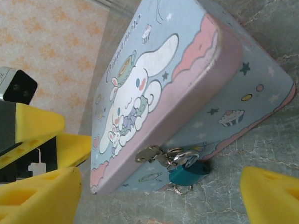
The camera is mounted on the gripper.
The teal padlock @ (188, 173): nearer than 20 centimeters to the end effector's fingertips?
Yes.

